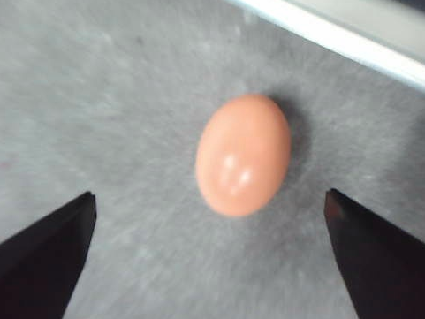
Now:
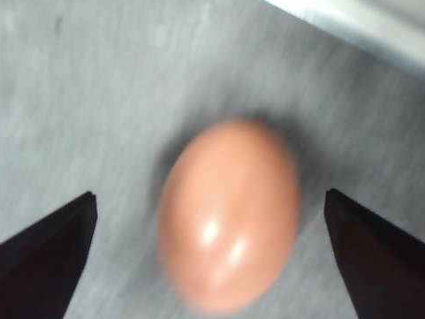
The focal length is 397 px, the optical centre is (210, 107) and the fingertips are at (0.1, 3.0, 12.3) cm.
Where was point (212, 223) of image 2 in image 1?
[231, 158]
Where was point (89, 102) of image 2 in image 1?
[156, 92]
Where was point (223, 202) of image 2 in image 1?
[238, 145]
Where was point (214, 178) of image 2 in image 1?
[232, 130]
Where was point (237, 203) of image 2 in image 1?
[247, 146]
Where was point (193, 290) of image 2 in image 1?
[219, 199]
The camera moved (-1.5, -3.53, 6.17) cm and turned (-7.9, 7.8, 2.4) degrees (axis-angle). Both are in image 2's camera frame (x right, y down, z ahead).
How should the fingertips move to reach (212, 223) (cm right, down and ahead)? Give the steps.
In image 1: (231, 158)
Lens distortion: small
Corrected for the turn = (231, 158) rotated by (7.9, -7.8, -2.4) degrees = (178, 103)
Shift in y = 103 − 223 = -120 px
Pixels from centre = 103 − 107 = -4 px
Depth = (focal length × move down − pixels from centre × move ahead) ÷ shift = (397 × (-3.53) − (-4) × 6.17) ÷ (-120) = (-1401.41 − (-24.68)) ÷ (-120) = -1376.73 ÷ (-120) = 11.5 cm
Right of the camera = (x − centre x) × depth ÷ focal length = (212 − 210) × 11.5 ÷ 397 = 0.1 cm
Down from the camera = (y − centre y) × depth ÷ focal length = (223 − 107) × 11.5 ÷ 397 = 3.4 cm
From the fingertips = (right, down, depth) − fingertips = (0.1, 3.4, 11.5) − (0.1, 3.0, 12.3) = (0.0, 0.4, -0.8) cm
Between the fingers? yes
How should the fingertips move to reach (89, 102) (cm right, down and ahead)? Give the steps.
In image 1: (156, 92)
Lens distortion: small
Corrected for the turn = (156, 92) rotated by (7.9, -7.8, -2.4) degrees = (96, 39)
Shift in y = 39 − 102 = -63 px
Pixels from centre = 39 − 107 = -68 px
Depth = (focal length × move down − pixels from centre × move ahead) ÷ shift = (397 × (-3.53) − (-68) × 6.17) ÷ (-63) = (-1401.41 − (-419.56)) ÷ (-63) = -981.85 ÷ (-63) = 15.6 cm
Right of the camera = (x − centre x) × depth ÷ focal length = (89 − 210) × 15.6 ÷ 397 = -4.8 cm
Down from the camera = (y − centre y) × depth ÷ focal length = (102 − 107) × 15.6 ÷ 397 = -0.2 cm
From the fingertips = (right, down, depth) − fingertips = (-4.8, -0.2, 15.6) − (0.1, 3.0, 12.3) = (-4.9, -3.2, 3.3) cm
Between the fingers? no
